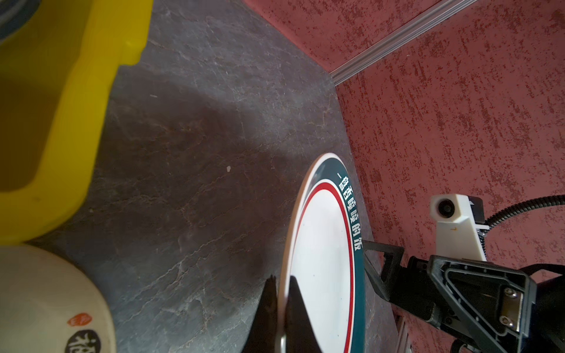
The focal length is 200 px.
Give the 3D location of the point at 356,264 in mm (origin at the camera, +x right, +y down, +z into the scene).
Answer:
(81, 89, 212)

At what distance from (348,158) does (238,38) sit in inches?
15.23

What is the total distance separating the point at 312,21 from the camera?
45.5cm

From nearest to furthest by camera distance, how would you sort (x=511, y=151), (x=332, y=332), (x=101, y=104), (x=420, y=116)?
(x=101, y=104)
(x=332, y=332)
(x=511, y=151)
(x=420, y=116)

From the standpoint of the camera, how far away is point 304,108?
428mm

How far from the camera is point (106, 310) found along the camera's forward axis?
11.9 cm

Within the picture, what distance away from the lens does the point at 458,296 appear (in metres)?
0.156

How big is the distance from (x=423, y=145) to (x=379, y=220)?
0.237 metres

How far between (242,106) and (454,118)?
21.57 inches

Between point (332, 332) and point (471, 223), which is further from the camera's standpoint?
point (471, 223)

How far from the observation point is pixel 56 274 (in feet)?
0.360

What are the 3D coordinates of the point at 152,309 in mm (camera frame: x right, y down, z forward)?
(-96, 94, 149)

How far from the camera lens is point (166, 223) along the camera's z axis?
0.561 feet

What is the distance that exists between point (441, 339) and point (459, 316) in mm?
566

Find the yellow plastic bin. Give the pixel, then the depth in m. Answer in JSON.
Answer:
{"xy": [76, 106], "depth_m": 0.070}

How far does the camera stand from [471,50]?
48.2 centimetres

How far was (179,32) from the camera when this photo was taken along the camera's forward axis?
9.03 inches

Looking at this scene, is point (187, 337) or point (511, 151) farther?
point (511, 151)
